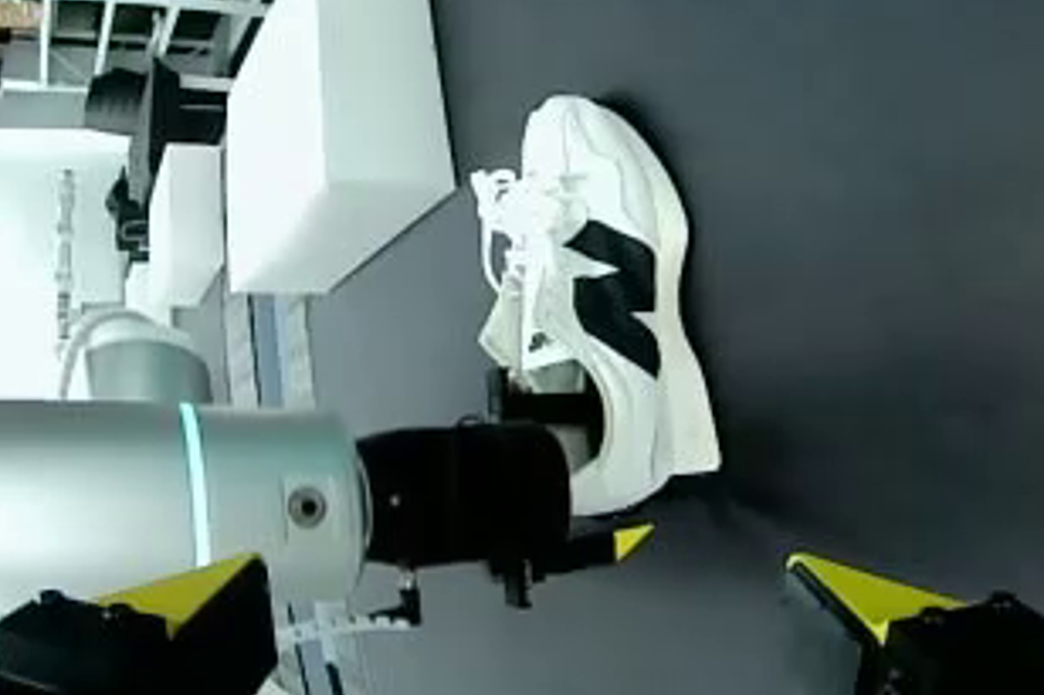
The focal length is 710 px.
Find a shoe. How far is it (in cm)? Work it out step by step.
Position in the image: (588, 235)
Edges: (558, 98), (618, 511)
Span in the image = sqrt((618 - 558)^2 + (511 - 98)^2) = 417 px
Real span: about 28.1 cm
Depth = focal length * real span / span in the image = 710 * 28.1 / 417 = 47.8 cm
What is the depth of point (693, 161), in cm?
45.9
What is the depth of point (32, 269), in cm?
386.1
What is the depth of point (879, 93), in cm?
34.5
